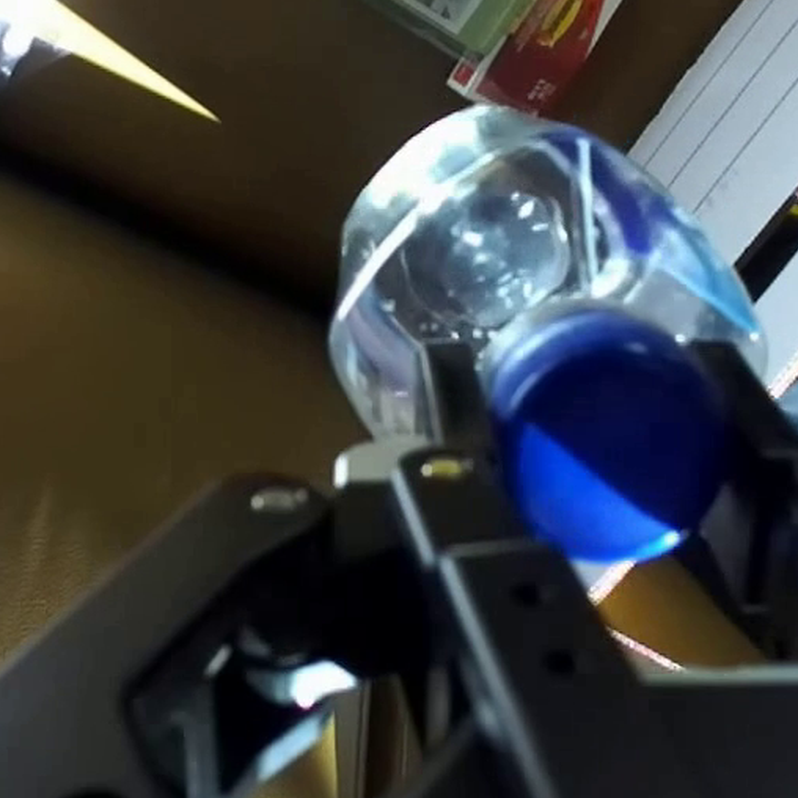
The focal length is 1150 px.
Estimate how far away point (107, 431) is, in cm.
48.9
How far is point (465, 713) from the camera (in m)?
0.10
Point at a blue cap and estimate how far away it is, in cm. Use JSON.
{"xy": [605, 401], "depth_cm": 15.1}
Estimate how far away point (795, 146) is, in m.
0.52
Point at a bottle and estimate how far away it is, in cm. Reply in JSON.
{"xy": [530, 256], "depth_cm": 19.2}
